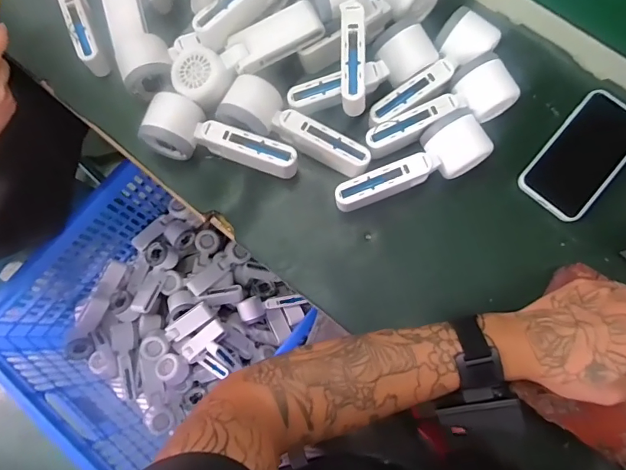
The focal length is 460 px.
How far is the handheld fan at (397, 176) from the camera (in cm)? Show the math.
Edges: (343, 211), (480, 124)
Physical span ≈ 17.1 cm
Span in pixels = √((480 − 343)² + (211 − 124)²) = 162 px
Distance = focal length × physical span ÷ span in pixels = 460 × 17.1 ÷ 162 = 48.6 cm
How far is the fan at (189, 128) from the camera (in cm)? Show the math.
Edges: (147, 108), (293, 176)
Physical span ≈ 17.3 cm
Span in pixels = √((293 − 147)² + (176 − 108)²) = 161 px
Distance = focal length × physical span ÷ span in pixels = 460 × 17.3 ÷ 161 = 49.4 cm
